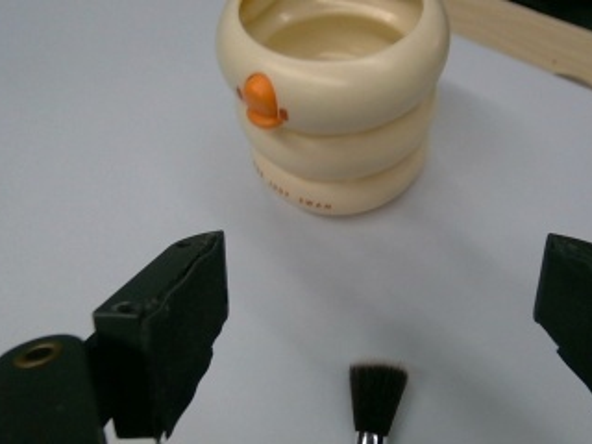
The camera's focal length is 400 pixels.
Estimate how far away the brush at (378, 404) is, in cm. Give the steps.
Real size ≈ 1.9 cm
Opposite edges: (352, 404), (398, 404)
Size in pixels = 398 − 352 = 46 px
Distance = focal length × real size / size in pixels = 400 × 1.9 / 46 = 16.5 cm
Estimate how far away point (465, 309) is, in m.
0.196
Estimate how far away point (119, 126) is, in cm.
27.2
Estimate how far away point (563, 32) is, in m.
0.336
